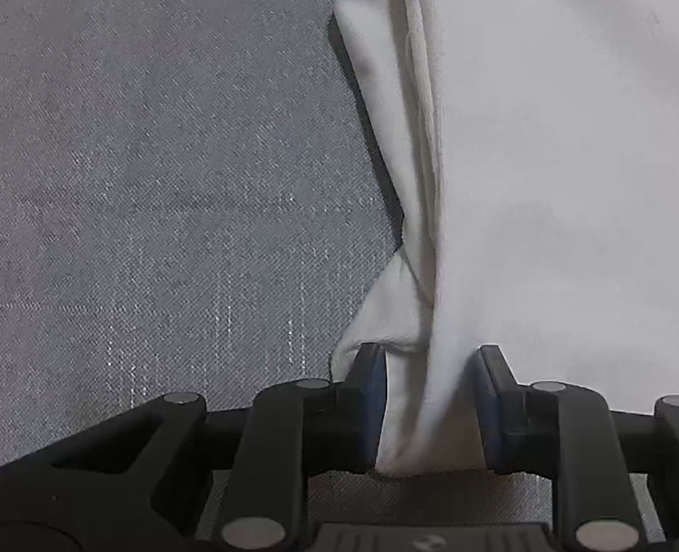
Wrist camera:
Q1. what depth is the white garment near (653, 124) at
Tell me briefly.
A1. About 19.9 centimeters from the camera.

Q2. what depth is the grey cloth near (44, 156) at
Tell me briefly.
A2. About 21.2 centimeters from the camera.

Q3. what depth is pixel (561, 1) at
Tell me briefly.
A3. About 20.2 centimeters from the camera.

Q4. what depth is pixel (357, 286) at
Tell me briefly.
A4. About 21.0 centimeters from the camera.

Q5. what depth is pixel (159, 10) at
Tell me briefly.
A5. About 22.9 centimeters from the camera.

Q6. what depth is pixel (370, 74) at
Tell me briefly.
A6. About 19.9 centimeters from the camera.

